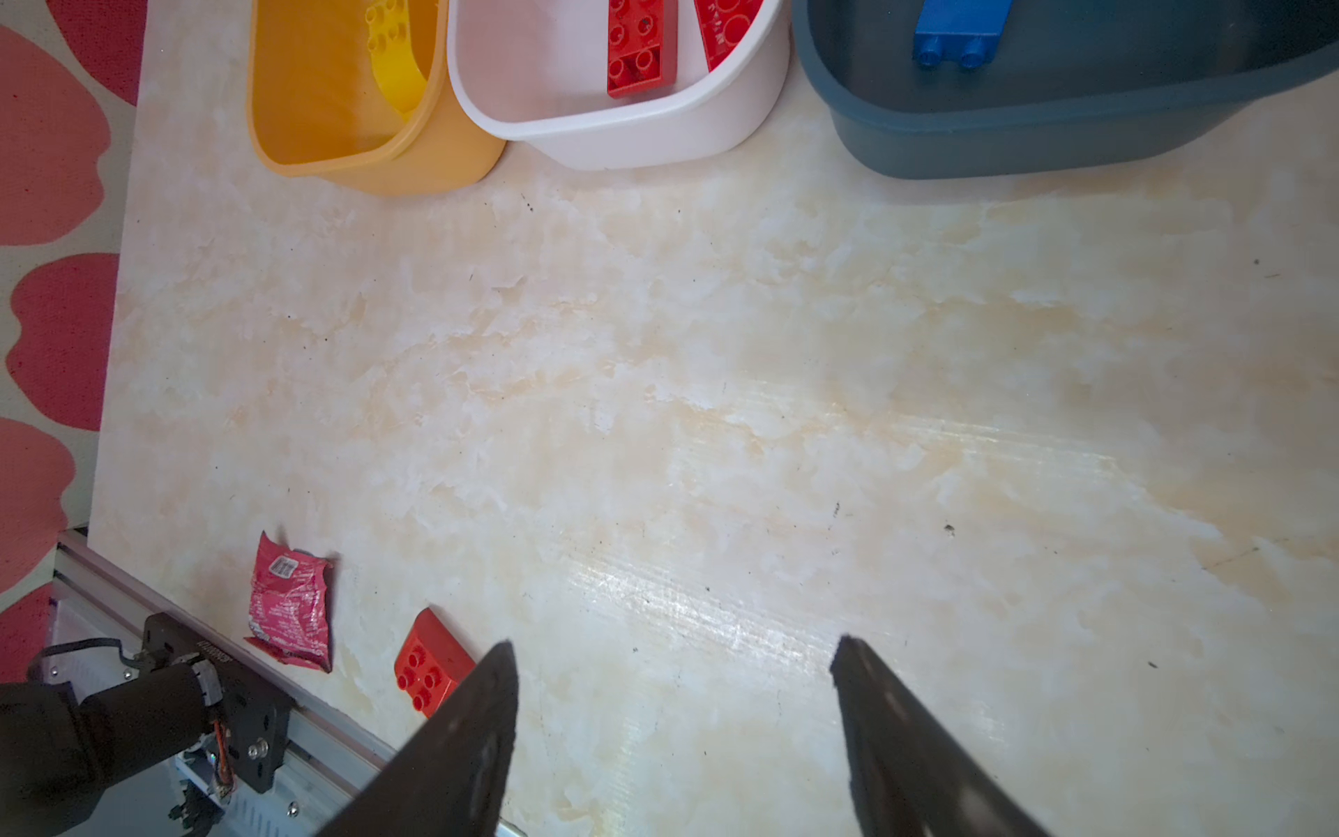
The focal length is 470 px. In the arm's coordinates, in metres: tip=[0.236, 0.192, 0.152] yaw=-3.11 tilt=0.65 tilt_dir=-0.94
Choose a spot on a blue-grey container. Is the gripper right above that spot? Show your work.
Blue-grey container: at (1109, 79)
Going straight down, the gripper lands at: (785, 528)
Offset right in the image ≈ 0.127 m
Offset up in the image ≈ 0.170 m
Image right, in the arm's axes = (cos(yaw), sin(yaw)) = (cos(-3.11), sin(-3.11)) = (-1.000, -0.032)
Image up, in the arm's axes = (-sin(yaw), cos(yaw)) = (0.032, -1.000)
Move = offset right × image right + offset up × image up = 0.127 × (-1.000, -0.032) + 0.170 × (0.032, -1.000) = (-0.122, -0.174) m
Goal = tip + move = (0.236, 0.192) + (-0.122, -0.174) = (0.114, 0.018) m
Distance to move = √((-0.122)² + (-0.174)²) = 0.213 m
Lined up (within 0.02 m)? 0.213 ≥ 0.02, so no
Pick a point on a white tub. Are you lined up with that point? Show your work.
White tub: at (527, 50)
Going straight down, the gripper lands at: (785, 528)
Offset right in the image ≈ -0.134 m
Offset up in the image ≈ 0.245 m
Image right, in the arm's axes = (cos(yaw), sin(yaw)) = (cos(-3.11), sin(-3.11)) = (-1.000, -0.032)
Image up, in the arm's axes = (-sin(yaw), cos(yaw)) = (0.032, -1.000)
Move = offset right × image right + offset up × image up = -0.134 × (-1.000, -0.032) + 0.245 × (0.032, -1.000) = (0.142, -0.241) m
Goal = tip + move = (0.236, 0.192) + (0.142, -0.241) = (0.378, -0.049) m
Distance to move = √(0.142² + (-0.241)²) = 0.280 m
Lined up (within 0.02 m)? 0.280 ≥ 0.02, so no
